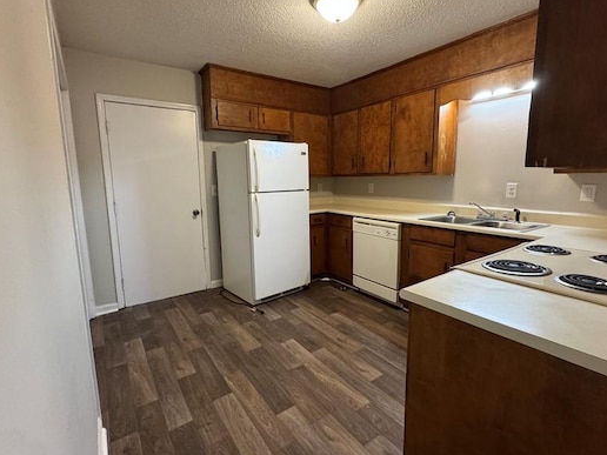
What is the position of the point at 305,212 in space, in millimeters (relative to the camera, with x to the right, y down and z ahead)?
(25, -168, 3275)

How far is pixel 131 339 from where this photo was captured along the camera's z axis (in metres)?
2.50

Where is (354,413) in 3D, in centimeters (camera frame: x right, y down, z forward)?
(28, 101, 167)

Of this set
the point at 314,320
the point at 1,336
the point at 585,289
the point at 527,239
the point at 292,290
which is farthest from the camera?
the point at 292,290

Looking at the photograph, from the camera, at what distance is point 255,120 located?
10.8 ft

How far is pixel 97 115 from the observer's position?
2753 mm

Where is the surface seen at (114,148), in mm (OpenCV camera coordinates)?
(-1743, -734, 2865)

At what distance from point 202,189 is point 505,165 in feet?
9.67

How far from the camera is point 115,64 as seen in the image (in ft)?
9.17

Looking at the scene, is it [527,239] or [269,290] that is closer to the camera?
[527,239]

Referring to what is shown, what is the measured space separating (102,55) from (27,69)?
98.8 inches

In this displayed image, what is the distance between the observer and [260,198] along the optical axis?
9.49 feet

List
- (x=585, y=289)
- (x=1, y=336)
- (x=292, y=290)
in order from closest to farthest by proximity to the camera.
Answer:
(x=1, y=336) → (x=585, y=289) → (x=292, y=290)

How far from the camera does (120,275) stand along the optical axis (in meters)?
3.02

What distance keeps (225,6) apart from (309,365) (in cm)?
245

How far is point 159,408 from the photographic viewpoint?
176 cm

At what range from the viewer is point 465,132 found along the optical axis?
280 centimetres

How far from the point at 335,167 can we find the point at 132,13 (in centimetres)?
253

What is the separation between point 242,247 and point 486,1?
8.93ft

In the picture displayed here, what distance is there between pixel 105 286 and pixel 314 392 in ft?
7.50

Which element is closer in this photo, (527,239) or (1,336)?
(1,336)

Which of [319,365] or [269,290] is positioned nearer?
[319,365]

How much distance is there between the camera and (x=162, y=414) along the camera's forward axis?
1.72 metres
